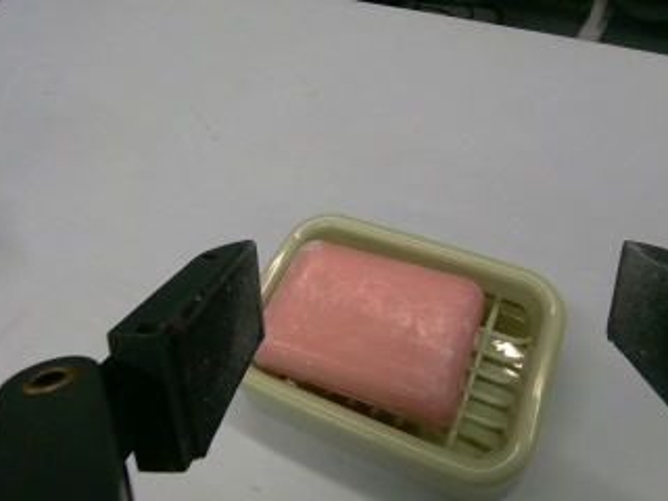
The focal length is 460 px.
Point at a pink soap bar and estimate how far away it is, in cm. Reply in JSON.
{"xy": [372, 318], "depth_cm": 16.1}
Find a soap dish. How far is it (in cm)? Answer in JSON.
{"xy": [468, 456], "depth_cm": 15.2}
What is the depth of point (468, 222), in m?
0.239
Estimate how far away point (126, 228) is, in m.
0.255
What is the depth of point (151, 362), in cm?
6.4
